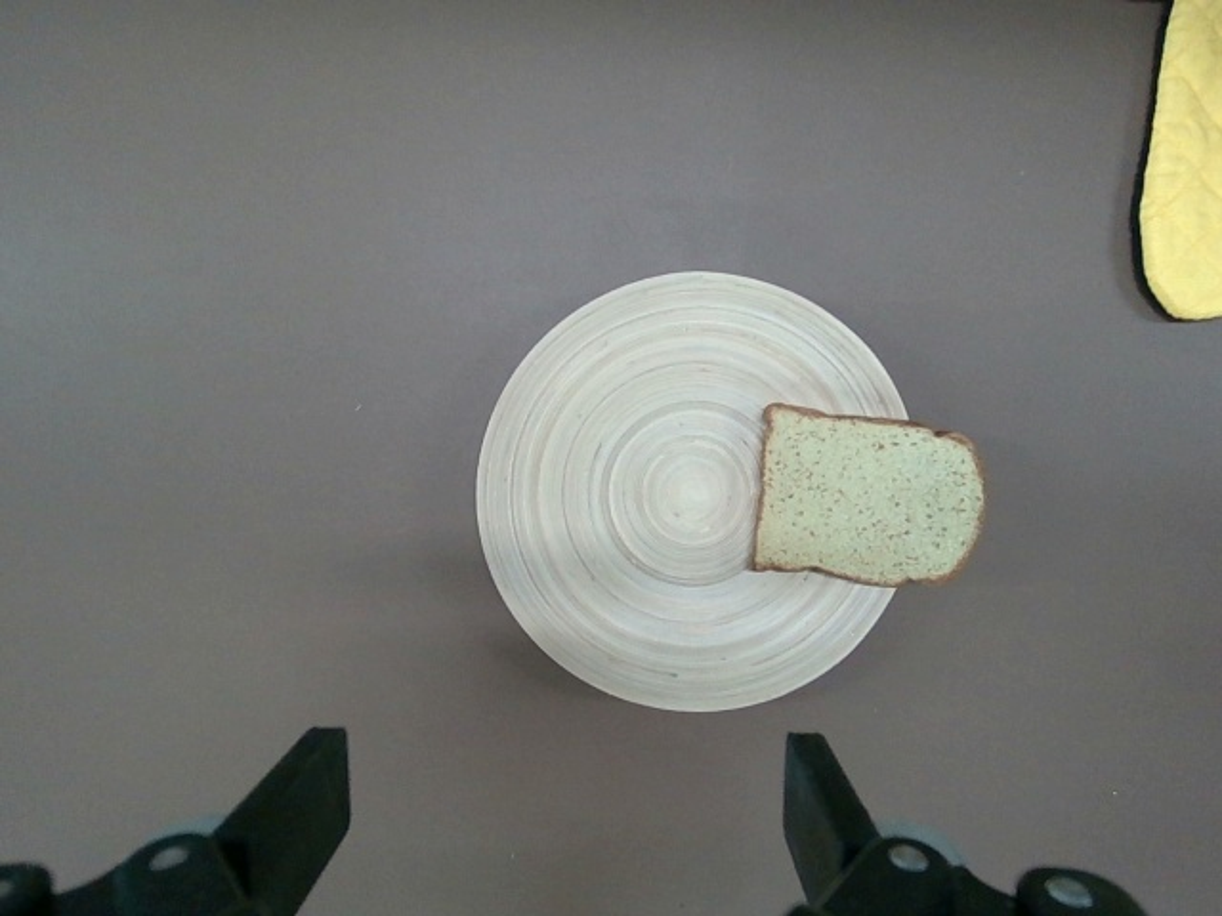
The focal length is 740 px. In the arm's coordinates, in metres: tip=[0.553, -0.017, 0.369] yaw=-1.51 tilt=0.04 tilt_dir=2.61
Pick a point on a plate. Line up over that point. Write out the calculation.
Plate: at (617, 487)
Spot straight below the gripper: (614, 491)
Gap right in the image ≈ 0.002 m
Gap up in the image ≈ 0.003 m
Image right, in the arm's axes = (cos(yaw), sin(yaw)) = (cos(-1.51), sin(-1.51)) = (0.061, -0.998)
Image up, in the arm's axes = (-sin(yaw), cos(yaw)) = (0.998, 0.061)
Move = gap right × image right + gap up × image up = 0.002 × (0.061, -0.998) + 0.003 × (0.998, 0.061) = (0.003, -0.002) m
Target = tip + move = (0.553, -0.017) + (0.003, -0.002) = (0.556, -0.019) m
Distance to move = √(0.003² + (-0.002)²) = 0.004 m
Already lined up (within 0.02 m)? 0.004 < 0.02, so yes
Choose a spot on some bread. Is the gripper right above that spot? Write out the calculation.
Bread: at (871, 500)
Spot straight below the gripper: (614, 491)
Gap right in the image ≈ 0.168 m
Gap up in the image ≈ -0.003 m
Image right, in the arm's axes = (cos(yaw), sin(yaw)) = (cos(-1.51), sin(-1.51)) = (0.061, -0.998)
Image up, in the arm's axes = (-sin(yaw), cos(yaw)) = (0.998, 0.061)
Move = gap right × image right + gap up × image up = 0.168 × (0.061, -0.998) + (-0.003) × (0.998, 0.061) = (0.007, -0.168) m
Target = tip + move = (0.553, -0.017) + (0.007, -0.168) = (0.560, -0.185) m
Distance to move = √(0.007² + (-0.168)²) = 0.168 m
Lined up (within 0.02 m)? 0.168 ≥ 0.02, so no
